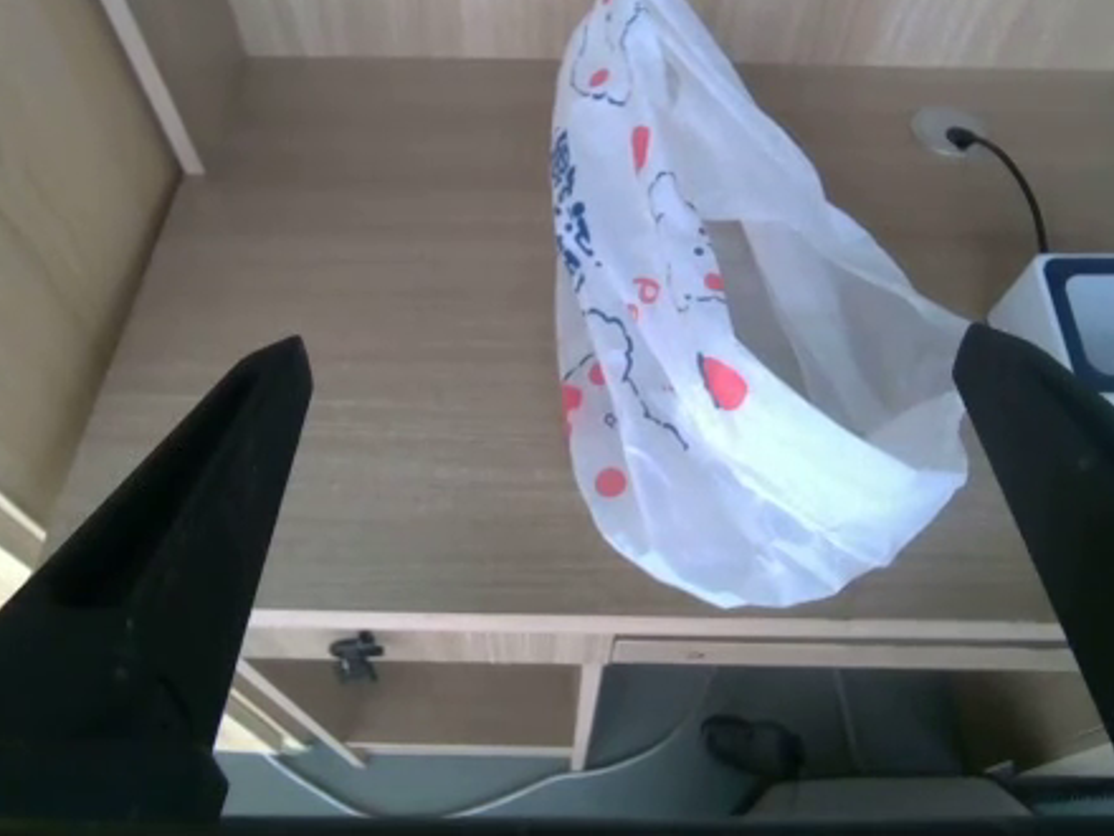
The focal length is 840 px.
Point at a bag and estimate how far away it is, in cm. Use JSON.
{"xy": [763, 485], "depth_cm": 39.8}
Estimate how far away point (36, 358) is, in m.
0.494
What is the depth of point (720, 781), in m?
1.051
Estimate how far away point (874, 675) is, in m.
1.126
